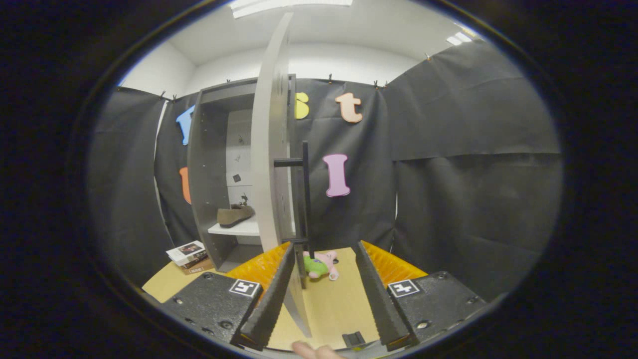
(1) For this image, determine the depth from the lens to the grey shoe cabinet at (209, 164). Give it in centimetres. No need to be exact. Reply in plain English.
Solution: It's 56 centimeters away.
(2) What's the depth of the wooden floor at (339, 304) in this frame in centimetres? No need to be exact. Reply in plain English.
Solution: That's 45 centimeters.
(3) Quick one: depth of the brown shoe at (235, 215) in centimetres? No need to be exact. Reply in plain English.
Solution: About 58 centimeters.
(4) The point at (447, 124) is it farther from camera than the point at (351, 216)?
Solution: Nope
